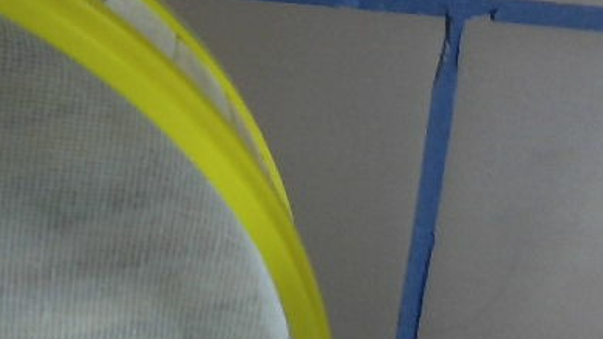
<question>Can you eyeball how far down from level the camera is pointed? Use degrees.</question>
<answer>72°</answer>
